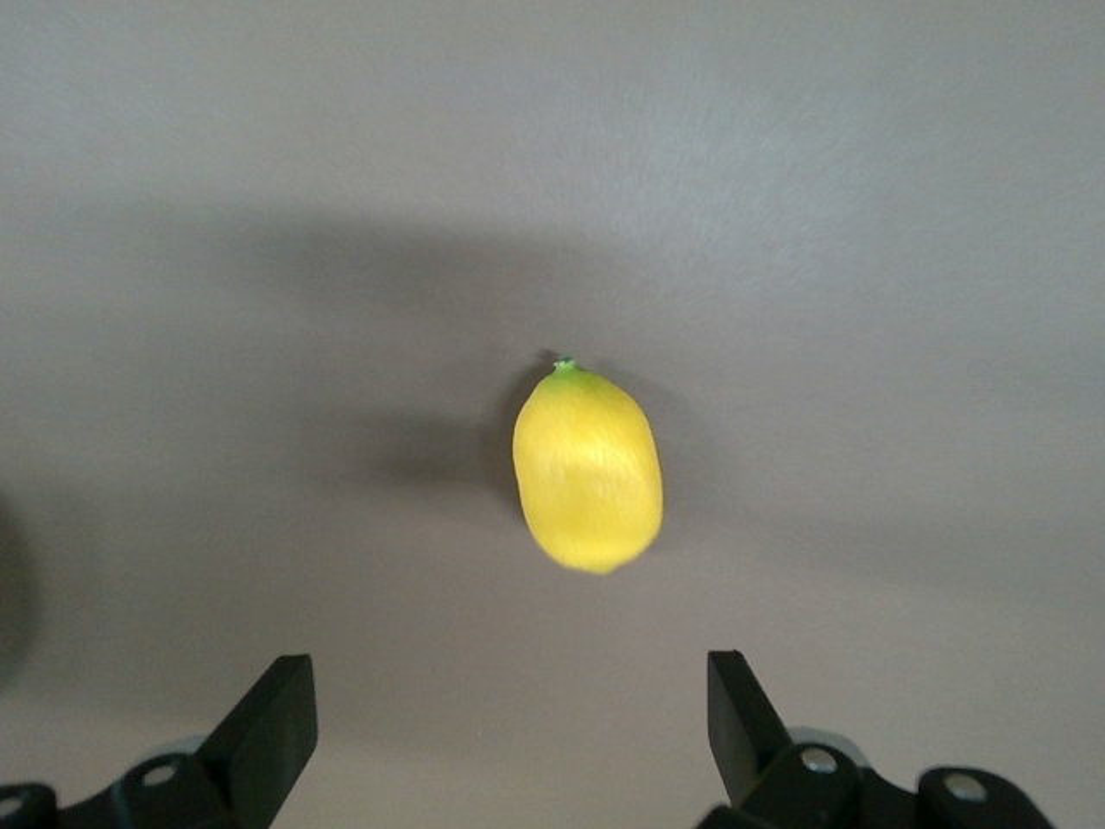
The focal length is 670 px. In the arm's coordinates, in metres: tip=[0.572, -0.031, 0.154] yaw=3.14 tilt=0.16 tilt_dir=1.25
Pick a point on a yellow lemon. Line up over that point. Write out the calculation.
Yellow lemon: at (584, 448)
Where the gripper would land: (540, 494)
Offset right in the image ≈ 0.017 m
Offset up in the image ≈ 0.020 m
Image right, in the arm's axes = (cos(yaw), sin(yaw)) = (cos(3.14), sin(3.14)) = (-1.000, 0.002)
Image up, in the arm's axes = (-sin(yaw), cos(yaw)) = (-0.002, -1.000)
Move = offset right × image right + offset up × image up = 0.017 × (-1.000, 0.002) + 0.020 × (-0.002, -1.000) = (-0.017, -0.020) m
Goal = tip + move = (0.572, -0.031) + (-0.017, -0.020) = (0.555, -0.051) m
Length of the move = √((-0.017)² + (-0.020)²) = 0.026 m
Lined up already (within 0.02 m)? 0.026 ≥ 0.02, so no
